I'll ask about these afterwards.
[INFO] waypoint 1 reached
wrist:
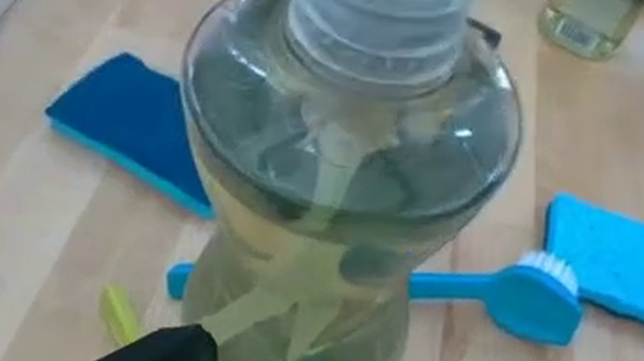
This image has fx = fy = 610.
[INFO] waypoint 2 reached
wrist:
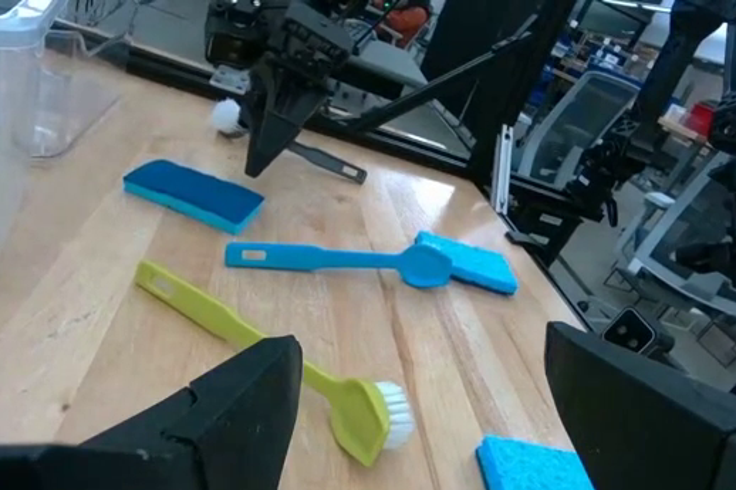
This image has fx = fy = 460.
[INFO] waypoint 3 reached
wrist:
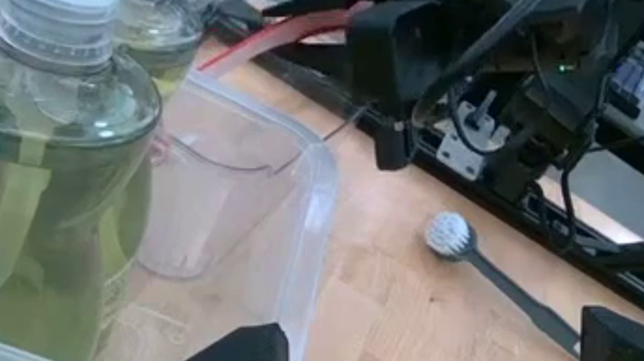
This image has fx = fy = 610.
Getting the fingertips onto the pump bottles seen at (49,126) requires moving 0.09 m to the left, 0.03 m up and 0.05 m forward.
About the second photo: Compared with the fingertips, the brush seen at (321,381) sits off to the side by 0.04 m to the left.
